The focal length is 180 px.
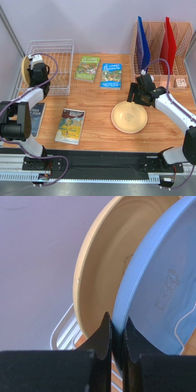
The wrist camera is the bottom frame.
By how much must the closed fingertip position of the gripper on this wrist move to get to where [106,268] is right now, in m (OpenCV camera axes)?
(-0.010, -0.043, 0.012)

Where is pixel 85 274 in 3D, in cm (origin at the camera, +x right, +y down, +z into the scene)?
(-0.9, -1.6, 14.2)

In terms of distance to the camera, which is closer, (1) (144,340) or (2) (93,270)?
(1) (144,340)

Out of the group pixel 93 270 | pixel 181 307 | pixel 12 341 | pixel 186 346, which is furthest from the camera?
pixel 12 341

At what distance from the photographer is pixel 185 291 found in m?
0.196

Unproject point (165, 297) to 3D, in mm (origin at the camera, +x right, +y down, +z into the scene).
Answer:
(70, 3, 175)

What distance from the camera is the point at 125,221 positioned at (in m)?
0.149

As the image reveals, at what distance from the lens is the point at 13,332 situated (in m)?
0.326

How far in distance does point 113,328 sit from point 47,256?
23.7cm

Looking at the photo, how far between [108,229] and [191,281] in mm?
120

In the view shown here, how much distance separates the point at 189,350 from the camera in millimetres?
246

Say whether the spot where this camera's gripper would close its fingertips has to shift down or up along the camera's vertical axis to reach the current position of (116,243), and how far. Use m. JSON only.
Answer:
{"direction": "up", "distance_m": 0.065}

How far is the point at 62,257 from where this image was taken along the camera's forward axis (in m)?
0.330

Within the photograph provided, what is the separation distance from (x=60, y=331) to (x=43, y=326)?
3.9 cm

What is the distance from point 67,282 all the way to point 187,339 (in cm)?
24.0

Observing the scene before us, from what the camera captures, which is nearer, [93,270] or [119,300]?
[119,300]

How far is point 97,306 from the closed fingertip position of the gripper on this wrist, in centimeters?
2.7

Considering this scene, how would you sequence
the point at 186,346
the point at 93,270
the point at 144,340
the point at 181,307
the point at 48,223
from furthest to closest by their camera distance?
the point at 48,223 → the point at 186,346 → the point at 181,307 → the point at 93,270 → the point at 144,340

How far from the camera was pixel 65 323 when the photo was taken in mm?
387

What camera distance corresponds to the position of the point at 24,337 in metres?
0.344

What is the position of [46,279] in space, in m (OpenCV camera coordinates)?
(-0.090, -0.026, 0.326)

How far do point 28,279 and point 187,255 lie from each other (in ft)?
0.804

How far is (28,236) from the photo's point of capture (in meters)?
0.278

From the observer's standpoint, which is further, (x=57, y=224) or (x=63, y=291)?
(x=63, y=291)

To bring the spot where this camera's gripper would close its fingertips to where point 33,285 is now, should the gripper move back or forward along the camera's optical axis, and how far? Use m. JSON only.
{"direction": "forward", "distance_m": 0.167}

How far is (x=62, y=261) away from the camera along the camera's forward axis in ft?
1.096

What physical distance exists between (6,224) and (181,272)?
0.768 ft
